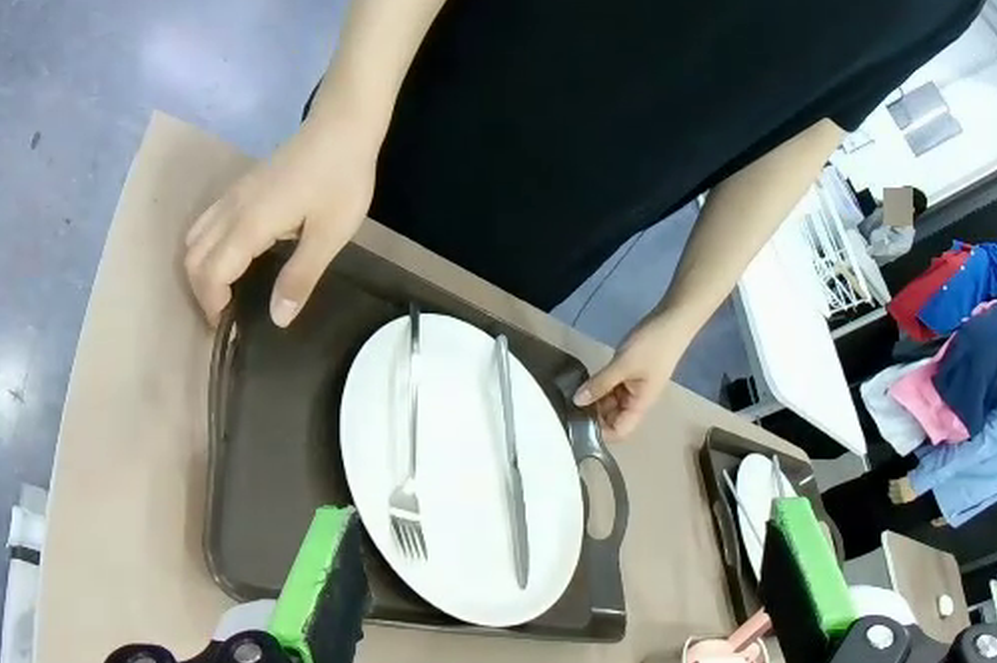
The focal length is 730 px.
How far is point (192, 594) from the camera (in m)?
0.355
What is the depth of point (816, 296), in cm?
190.0
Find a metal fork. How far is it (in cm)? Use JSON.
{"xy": [402, 508], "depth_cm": 50.6}
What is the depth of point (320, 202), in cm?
42.8
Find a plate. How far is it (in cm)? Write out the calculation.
Position in the image: (464, 578)
Opposite edges: (388, 323), (535, 616)
Span in pixels = √((535 - 388)² + (616 - 323)²) = 328 px
Actual span ≈ 25.6 cm
Depth = focal length × actual span / span in pixels = 730 × 25.6 / 328 = 57.0 cm
